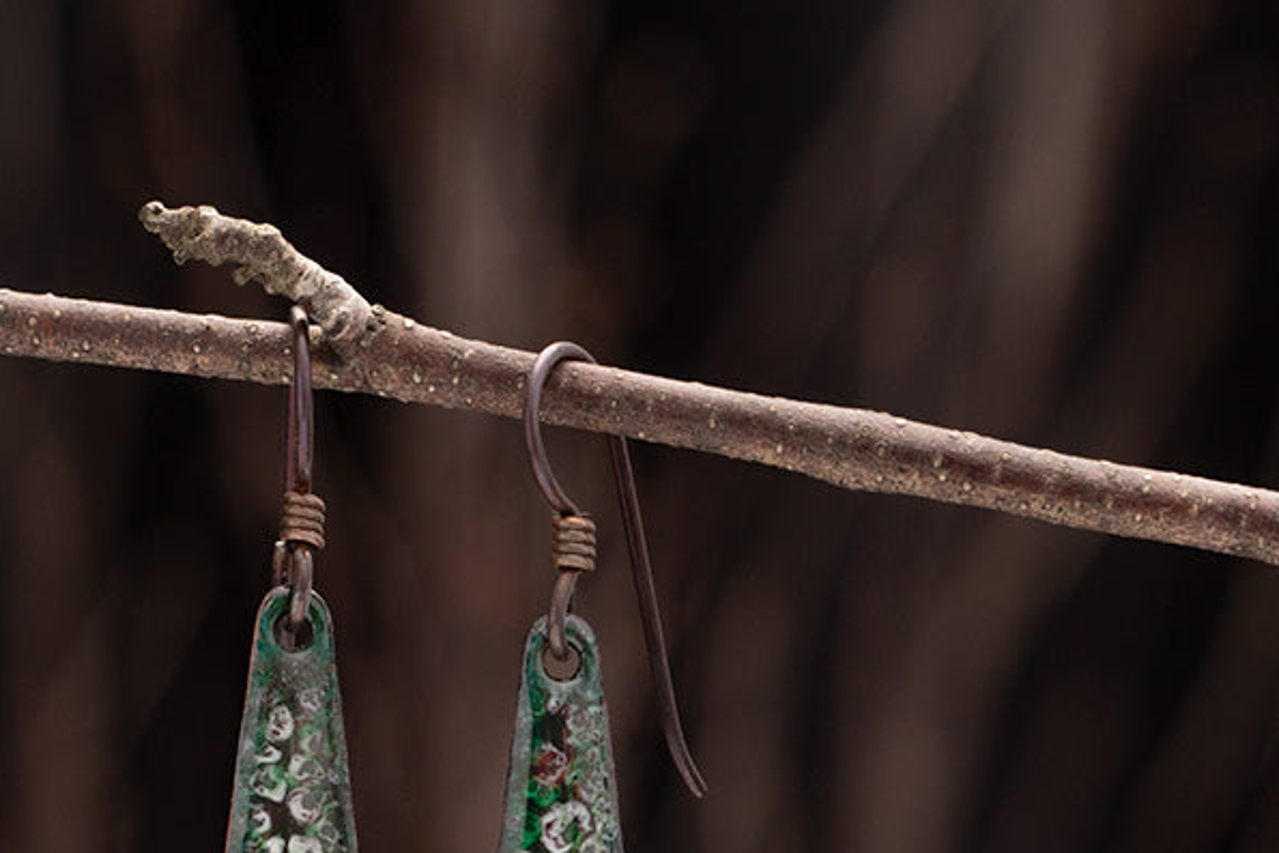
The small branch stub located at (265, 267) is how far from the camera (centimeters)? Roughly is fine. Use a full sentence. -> From the lens, the small branch stub located at (265, 267) is about 18 centimeters away.
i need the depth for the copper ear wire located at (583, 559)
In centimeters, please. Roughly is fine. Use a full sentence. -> The camera is separated from the copper ear wire located at (583, 559) by 18 centimeters.
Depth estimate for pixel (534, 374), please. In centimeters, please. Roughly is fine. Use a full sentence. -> Measured from the camera, pixel (534, 374) is 18 centimeters away.
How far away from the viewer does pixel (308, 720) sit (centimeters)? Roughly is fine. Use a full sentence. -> Along the camera's viewing axis, pixel (308, 720) is 18 centimeters out.
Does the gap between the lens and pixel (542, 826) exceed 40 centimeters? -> No
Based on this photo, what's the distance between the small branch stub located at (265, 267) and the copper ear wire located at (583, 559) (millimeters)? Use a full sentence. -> Going straight from the small branch stub located at (265, 267) to the copper ear wire located at (583, 559) covers 21 millimeters.
